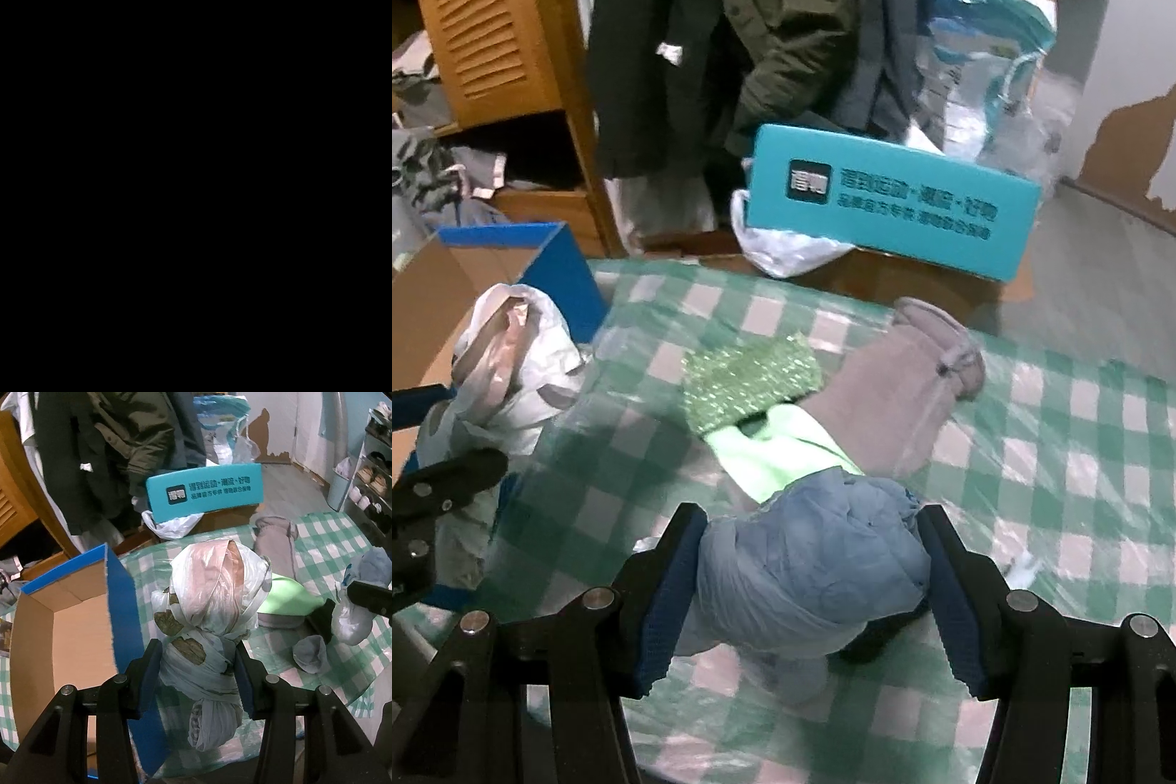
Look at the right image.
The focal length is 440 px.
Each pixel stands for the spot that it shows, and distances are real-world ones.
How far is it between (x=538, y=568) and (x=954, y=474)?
1.052 feet

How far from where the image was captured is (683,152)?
0.560m

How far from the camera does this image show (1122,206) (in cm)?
115.5

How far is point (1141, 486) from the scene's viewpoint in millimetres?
281

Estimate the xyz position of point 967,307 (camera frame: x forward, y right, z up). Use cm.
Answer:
(58.1, 25.9, 12.2)

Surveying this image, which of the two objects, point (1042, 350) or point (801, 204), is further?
point (801, 204)

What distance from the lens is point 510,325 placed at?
0.460 ft

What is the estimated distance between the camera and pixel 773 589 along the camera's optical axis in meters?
0.097

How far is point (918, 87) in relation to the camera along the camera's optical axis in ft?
1.286

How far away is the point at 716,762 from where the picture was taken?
195mm

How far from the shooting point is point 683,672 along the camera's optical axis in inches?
9.33

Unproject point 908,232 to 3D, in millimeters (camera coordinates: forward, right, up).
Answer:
(485, 146, 191)

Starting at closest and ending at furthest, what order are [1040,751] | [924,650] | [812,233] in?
1. [1040,751]
2. [924,650]
3. [812,233]

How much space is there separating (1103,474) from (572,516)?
0.425m

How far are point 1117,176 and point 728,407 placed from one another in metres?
1.633

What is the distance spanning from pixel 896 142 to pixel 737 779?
0.602 metres

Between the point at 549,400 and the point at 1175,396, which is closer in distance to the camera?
the point at 549,400

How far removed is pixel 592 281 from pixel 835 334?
22.2 centimetres

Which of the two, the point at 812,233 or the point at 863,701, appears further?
the point at 812,233

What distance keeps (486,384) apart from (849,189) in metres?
0.445

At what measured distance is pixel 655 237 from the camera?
2.744 ft

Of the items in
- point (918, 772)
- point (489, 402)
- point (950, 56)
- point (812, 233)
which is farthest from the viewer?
point (812, 233)

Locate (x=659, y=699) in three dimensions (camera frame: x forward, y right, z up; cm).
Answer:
(22.3, -8.2, -19.4)
